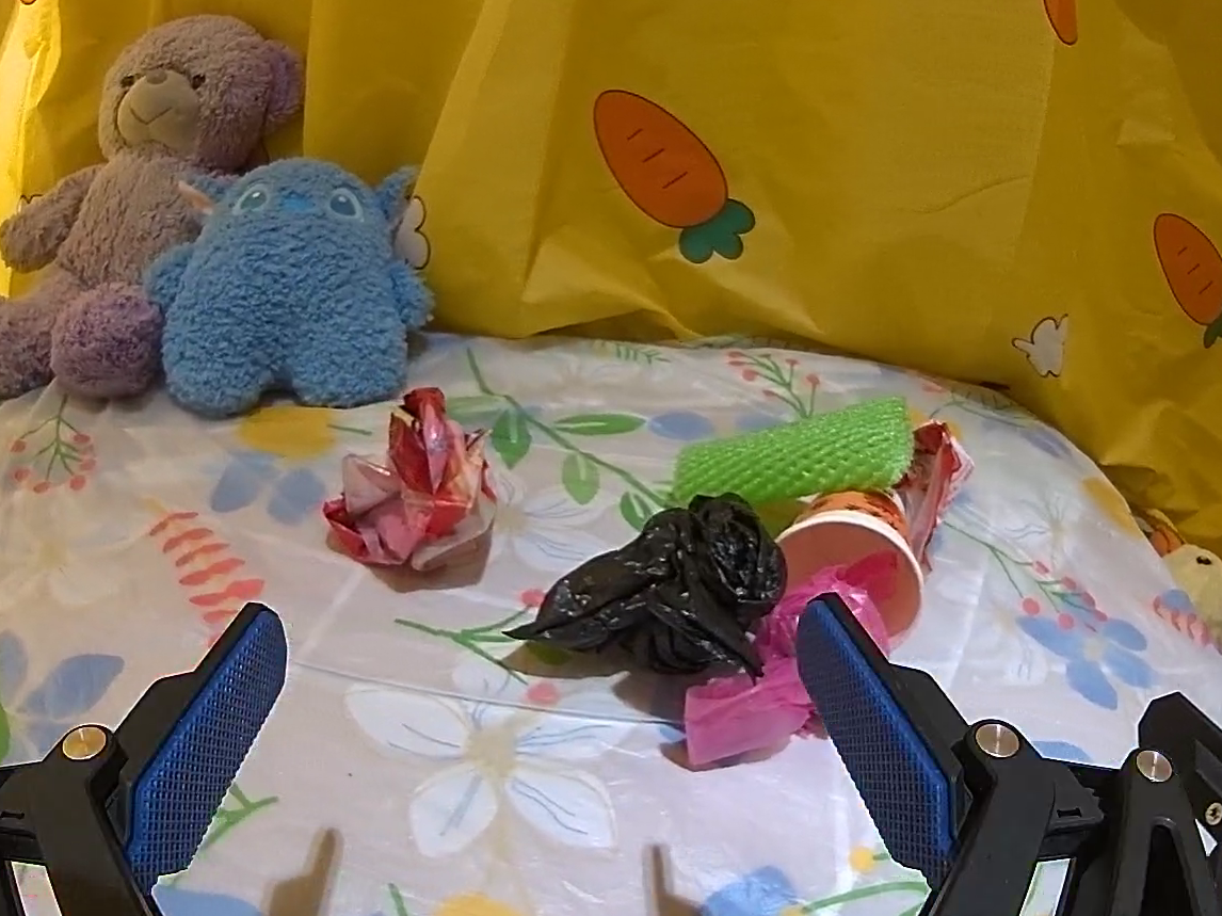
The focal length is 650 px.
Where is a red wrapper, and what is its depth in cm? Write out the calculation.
Pixel: (421, 504)
Edge pixels: (379, 459), (471, 547)
Span in the image = √((471 − 379)² + (547 − 459)²) = 127 px
Physical span ≈ 5.3 cm
Distance from the camera = focal length × physical span ÷ span in the image = 650 × 5.3 ÷ 127 = 27.1 cm
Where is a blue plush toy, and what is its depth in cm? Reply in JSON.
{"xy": [296, 292], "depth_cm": 38.3}
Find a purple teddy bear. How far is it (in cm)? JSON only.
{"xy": [196, 91], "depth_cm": 42.1}
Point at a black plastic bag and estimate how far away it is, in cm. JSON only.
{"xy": [682, 596], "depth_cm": 21.5}
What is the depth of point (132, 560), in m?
0.26
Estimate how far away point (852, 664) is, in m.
0.09
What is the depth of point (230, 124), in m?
0.45
